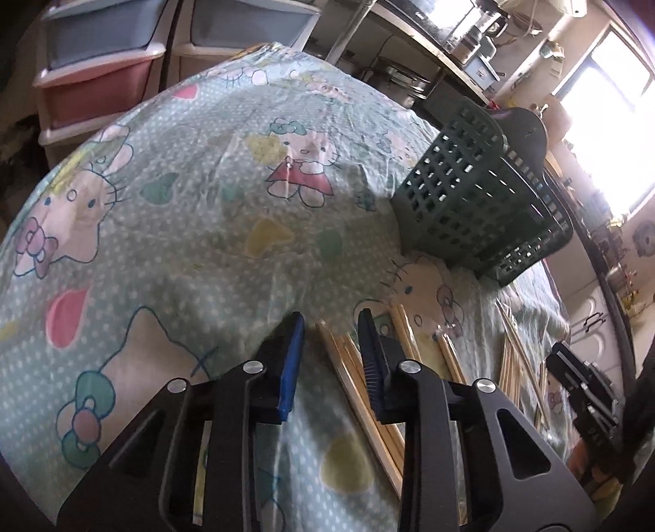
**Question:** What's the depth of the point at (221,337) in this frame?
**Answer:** Approx. 97 mm

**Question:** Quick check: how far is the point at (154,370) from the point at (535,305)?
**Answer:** Approx. 402 mm

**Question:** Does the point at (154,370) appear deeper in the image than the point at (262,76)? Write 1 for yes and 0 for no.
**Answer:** 0

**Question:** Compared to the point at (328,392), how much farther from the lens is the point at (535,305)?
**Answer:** Approx. 148 mm

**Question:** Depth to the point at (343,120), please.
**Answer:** Approx. 279 mm

